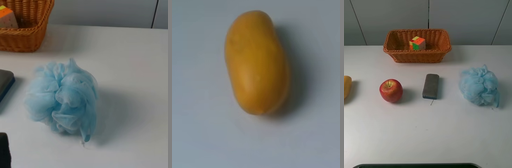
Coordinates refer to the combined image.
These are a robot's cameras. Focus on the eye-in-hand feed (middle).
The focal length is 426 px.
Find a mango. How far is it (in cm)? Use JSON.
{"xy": [256, 61], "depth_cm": 40.2}
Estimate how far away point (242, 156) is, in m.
0.402
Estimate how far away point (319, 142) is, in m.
0.404
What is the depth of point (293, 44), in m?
0.480
